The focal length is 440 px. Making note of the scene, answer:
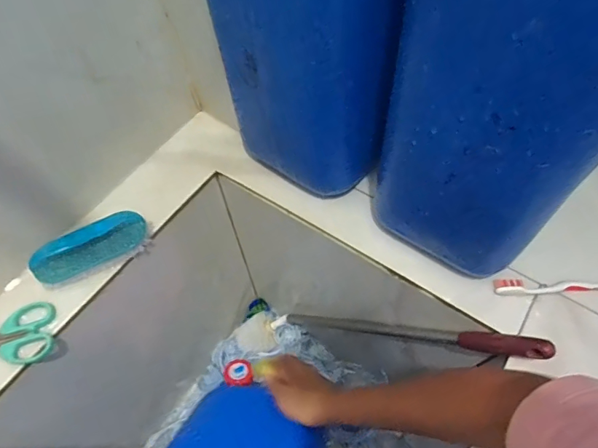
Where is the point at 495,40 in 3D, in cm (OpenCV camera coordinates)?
(11.2, -10.5, 24.5)

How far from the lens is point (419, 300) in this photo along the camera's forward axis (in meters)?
0.503

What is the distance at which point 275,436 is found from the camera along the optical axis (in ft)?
1.558

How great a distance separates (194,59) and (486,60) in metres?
0.412

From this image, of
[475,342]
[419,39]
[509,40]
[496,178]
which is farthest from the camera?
[475,342]

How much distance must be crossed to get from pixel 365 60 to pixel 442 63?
117mm

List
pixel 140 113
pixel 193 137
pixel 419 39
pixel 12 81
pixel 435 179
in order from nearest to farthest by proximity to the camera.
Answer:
pixel 419 39 → pixel 435 179 → pixel 12 81 → pixel 140 113 → pixel 193 137

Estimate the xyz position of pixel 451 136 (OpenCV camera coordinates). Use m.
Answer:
(0.113, -0.065, 0.321)

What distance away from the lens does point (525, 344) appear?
0.417m

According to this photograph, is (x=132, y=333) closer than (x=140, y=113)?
No

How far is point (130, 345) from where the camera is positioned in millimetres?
655

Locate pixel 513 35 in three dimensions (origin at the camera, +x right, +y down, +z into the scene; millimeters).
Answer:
(118, -104, 236)

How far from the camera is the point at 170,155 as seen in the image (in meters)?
0.587

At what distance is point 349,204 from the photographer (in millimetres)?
558

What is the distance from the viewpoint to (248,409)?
50.6 cm

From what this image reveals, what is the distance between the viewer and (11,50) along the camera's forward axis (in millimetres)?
402

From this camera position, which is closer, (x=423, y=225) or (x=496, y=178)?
(x=496, y=178)

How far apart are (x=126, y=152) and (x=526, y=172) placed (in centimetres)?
44.3

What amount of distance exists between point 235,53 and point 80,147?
0.681 feet

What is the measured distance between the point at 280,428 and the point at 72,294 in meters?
0.275

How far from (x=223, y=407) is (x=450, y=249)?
0.301 m

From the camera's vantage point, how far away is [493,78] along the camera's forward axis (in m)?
0.263

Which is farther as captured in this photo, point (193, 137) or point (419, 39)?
point (193, 137)
